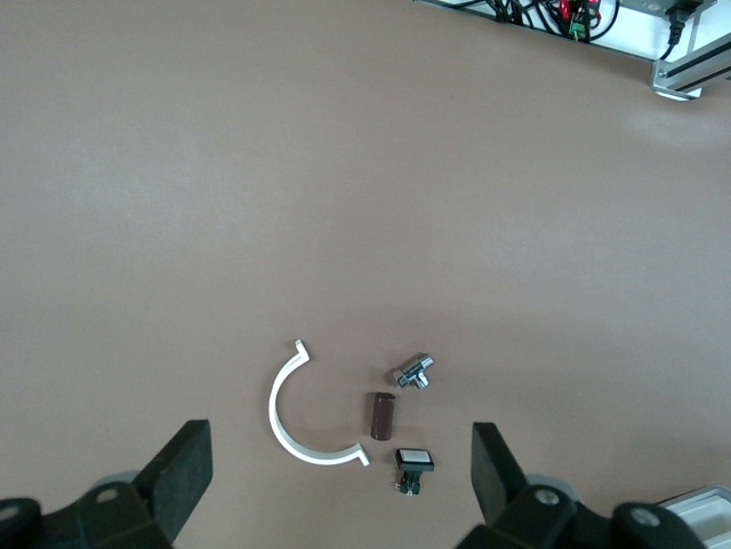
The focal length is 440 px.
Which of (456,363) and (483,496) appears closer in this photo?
(483,496)

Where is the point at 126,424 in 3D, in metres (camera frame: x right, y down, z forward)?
(-0.328, 0.196, 0.593)

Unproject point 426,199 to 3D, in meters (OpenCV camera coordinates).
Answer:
(0.082, -0.113, 0.629)

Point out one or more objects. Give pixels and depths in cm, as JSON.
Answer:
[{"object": "silvery fitting", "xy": [412, 371], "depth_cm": 62.5}, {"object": "white curved clip", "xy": [275, 415], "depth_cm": 60.3}, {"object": "brown block", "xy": [380, 415], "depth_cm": 61.8}, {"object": "white rectangular cap", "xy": [414, 462], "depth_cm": 62.2}]

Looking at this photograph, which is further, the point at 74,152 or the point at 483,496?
the point at 74,152

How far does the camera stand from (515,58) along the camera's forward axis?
634 mm

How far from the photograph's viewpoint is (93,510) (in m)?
0.099

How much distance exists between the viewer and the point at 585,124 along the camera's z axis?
2.150 ft

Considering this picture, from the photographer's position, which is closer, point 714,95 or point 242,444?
point 242,444

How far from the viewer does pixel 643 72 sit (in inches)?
26.12

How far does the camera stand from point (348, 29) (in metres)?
0.599

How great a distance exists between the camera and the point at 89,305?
0.577 m

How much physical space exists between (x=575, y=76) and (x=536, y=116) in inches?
3.38

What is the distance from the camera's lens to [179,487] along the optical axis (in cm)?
12.6

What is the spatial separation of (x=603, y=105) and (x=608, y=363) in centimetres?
39.2

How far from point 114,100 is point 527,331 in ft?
2.135

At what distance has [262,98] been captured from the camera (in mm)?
589

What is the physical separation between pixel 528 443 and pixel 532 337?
0.164 m
